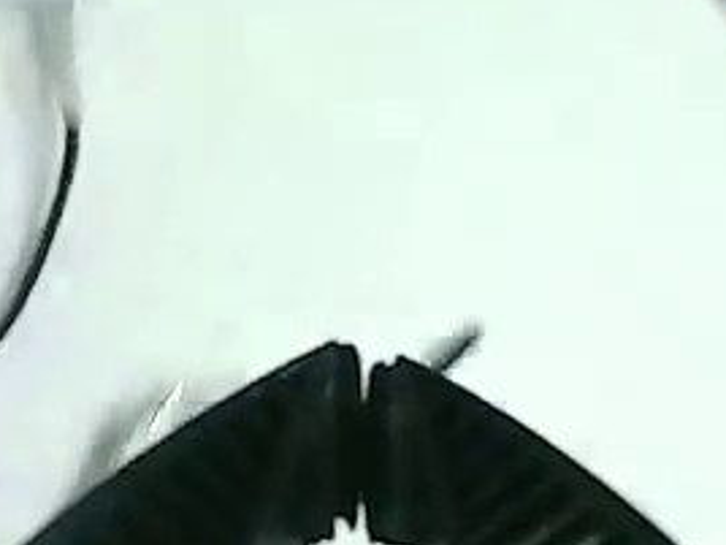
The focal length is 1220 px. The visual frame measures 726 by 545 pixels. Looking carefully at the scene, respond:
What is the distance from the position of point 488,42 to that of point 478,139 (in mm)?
43

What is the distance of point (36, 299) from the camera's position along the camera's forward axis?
358 millimetres

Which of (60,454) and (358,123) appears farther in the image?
(358,123)

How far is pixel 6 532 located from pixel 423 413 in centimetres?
25.2

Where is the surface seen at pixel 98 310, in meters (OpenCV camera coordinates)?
(-0.078, 0.011, 0.367)

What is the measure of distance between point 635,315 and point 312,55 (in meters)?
0.166

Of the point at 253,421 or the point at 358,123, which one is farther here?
the point at 358,123

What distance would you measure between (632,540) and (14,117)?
11.92 inches

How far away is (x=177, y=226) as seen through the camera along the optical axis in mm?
387

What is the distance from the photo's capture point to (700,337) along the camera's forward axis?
500 mm

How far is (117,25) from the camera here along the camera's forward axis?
1.288 feet

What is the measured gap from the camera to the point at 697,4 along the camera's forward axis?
546 millimetres

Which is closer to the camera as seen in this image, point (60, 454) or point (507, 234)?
point (60, 454)

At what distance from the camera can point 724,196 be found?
0.526 metres

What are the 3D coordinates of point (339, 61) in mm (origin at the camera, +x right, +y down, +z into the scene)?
(-8, -76, 435)

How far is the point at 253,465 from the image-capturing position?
11.0 cm

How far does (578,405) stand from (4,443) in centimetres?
21.1

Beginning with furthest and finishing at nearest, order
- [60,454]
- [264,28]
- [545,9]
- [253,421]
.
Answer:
[545,9], [264,28], [60,454], [253,421]

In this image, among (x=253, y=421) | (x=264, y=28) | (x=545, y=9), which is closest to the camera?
(x=253, y=421)

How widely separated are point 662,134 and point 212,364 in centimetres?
23.6

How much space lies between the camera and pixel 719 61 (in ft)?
1.786

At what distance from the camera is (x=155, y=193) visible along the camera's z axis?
38.6cm

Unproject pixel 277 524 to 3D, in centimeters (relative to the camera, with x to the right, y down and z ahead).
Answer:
(-0.7, 2.2, 10.6)
